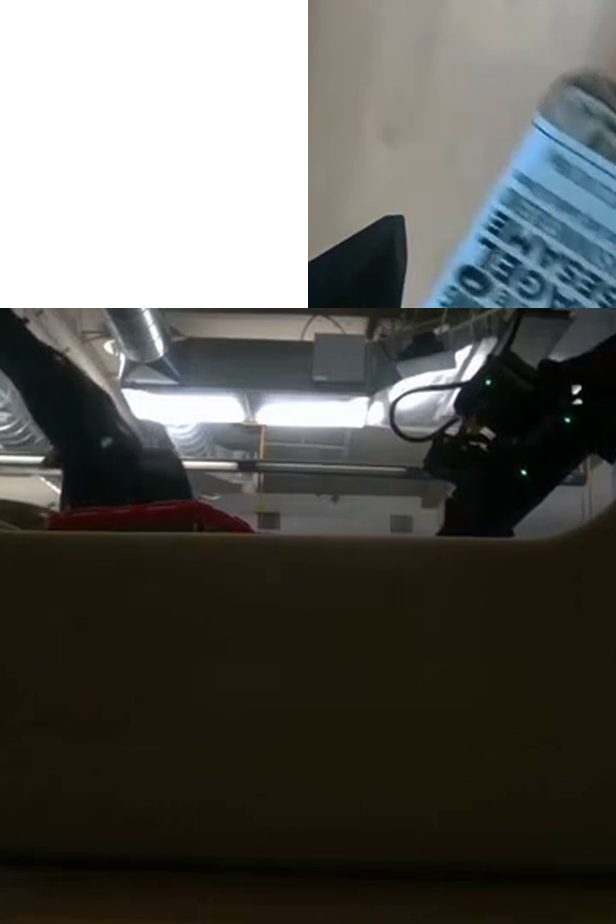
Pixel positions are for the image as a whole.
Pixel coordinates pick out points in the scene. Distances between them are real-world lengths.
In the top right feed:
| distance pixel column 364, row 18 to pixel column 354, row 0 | 6 mm. |
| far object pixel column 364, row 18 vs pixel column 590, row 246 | Pixel column 364, row 18. |
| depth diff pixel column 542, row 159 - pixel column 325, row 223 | -73 mm. |
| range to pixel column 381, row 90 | 171 mm. |
